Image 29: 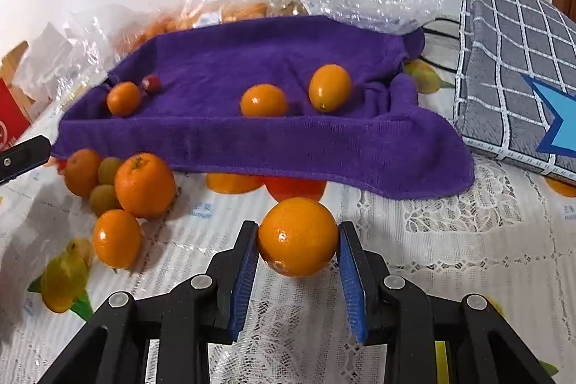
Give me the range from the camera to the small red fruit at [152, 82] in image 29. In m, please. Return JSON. {"value_m": 0.271}
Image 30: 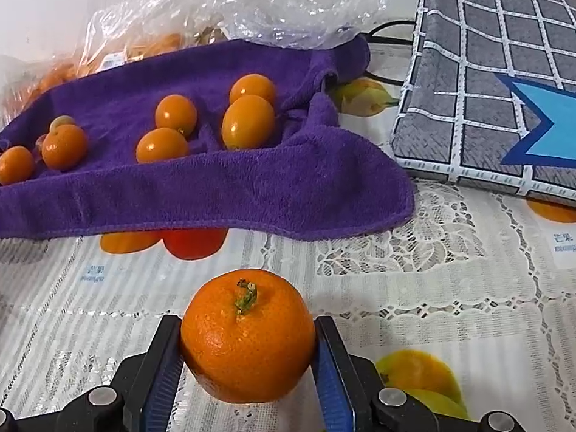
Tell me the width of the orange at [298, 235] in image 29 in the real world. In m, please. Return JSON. {"value_m": 0.034}
